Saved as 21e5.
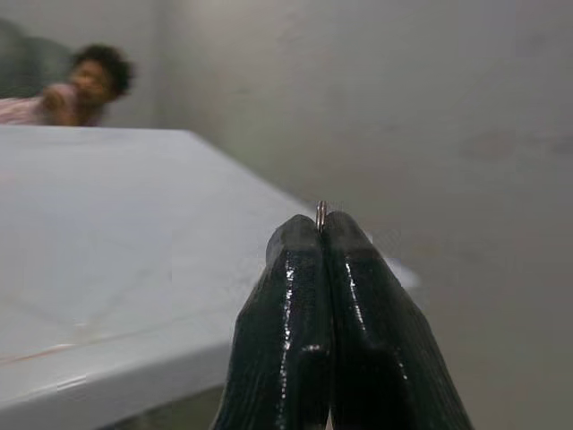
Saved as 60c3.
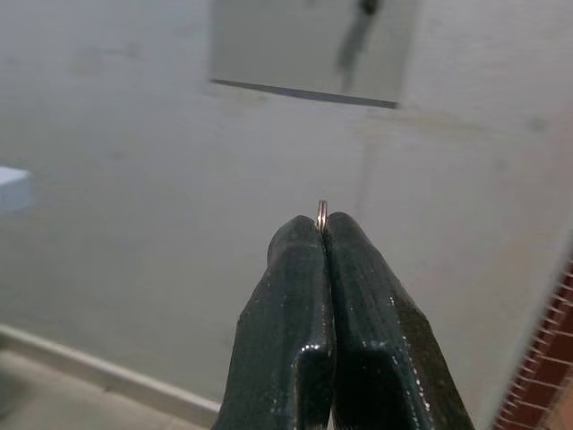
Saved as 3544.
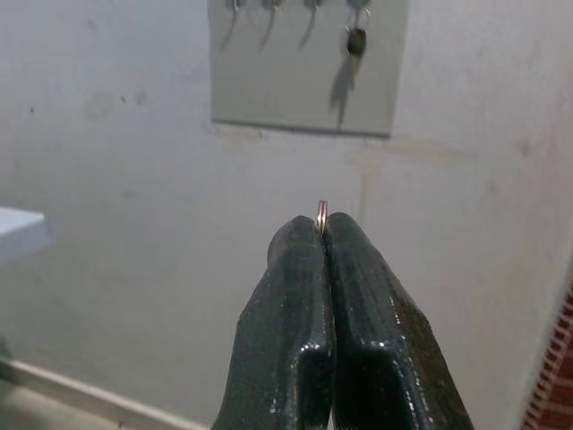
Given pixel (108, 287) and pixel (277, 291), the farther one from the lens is pixel (108, 287).
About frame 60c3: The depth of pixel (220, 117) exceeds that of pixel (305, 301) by 52.2 cm.
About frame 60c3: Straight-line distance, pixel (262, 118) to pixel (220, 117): 7.3 cm.
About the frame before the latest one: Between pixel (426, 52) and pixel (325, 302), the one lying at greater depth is pixel (426, 52).
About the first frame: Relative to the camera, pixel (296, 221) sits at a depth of 9.4 cm.
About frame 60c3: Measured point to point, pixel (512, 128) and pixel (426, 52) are 15.1 cm apart.
